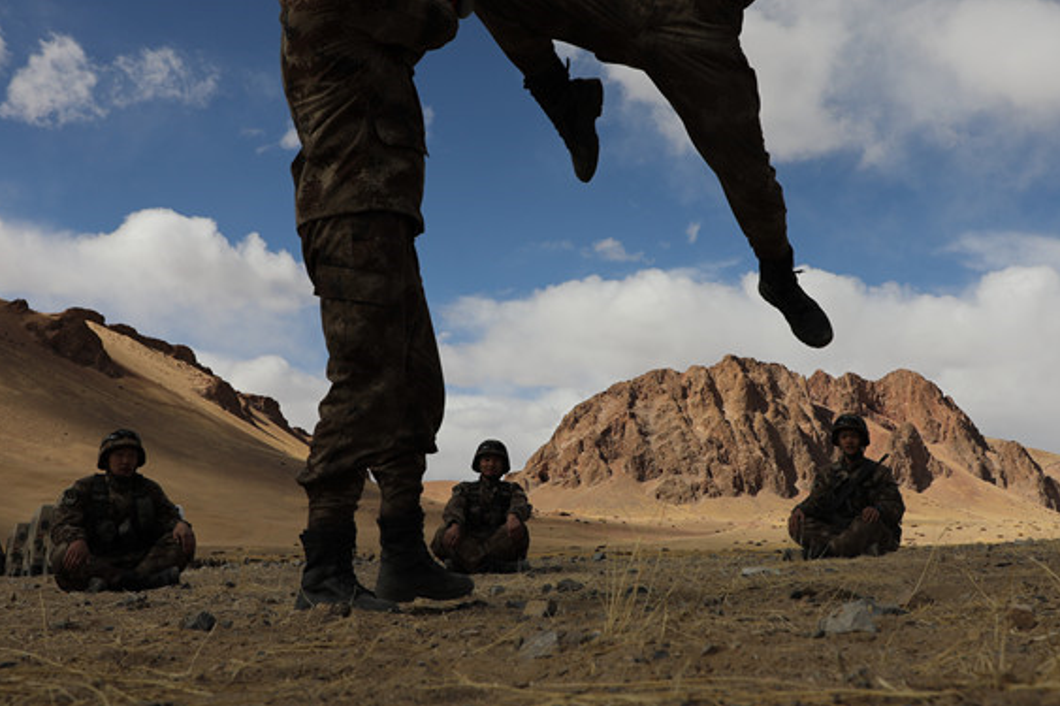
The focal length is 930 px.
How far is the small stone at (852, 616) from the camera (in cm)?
279.7
